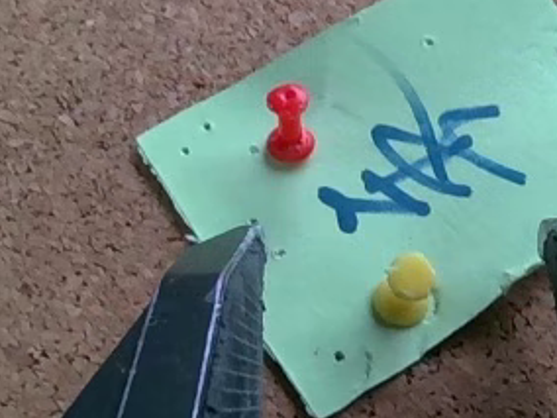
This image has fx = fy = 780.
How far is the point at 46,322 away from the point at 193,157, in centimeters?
~3.3 centimeters

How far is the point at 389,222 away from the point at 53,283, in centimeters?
~5.0 centimeters

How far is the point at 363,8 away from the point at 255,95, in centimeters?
~2.6 centimeters

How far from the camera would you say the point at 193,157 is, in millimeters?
~123 millimeters

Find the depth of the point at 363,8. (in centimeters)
~13.6 centimeters

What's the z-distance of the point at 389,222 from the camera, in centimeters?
~11.6 centimeters

